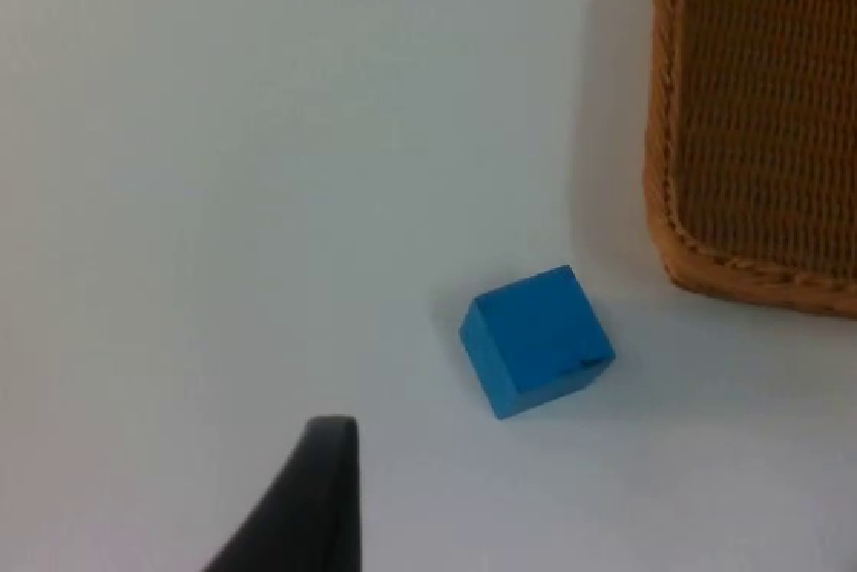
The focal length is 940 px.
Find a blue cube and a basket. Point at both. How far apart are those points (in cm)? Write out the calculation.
Blue cube: pixel (535, 341), depth ≈ 41.6 cm
Basket: pixel (756, 180), depth ≈ 51.0 cm
Gap across the image ≈ 15.3 cm
Depth gap = 51.0 - 41.6 = 9.4 cm
Straight-line distance = √(gap across the image² + depth gap²) = √(15.3² + 9.4²) = 18.0 cm
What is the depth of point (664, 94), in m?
0.465
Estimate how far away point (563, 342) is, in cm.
41.6
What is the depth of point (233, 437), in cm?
43.4
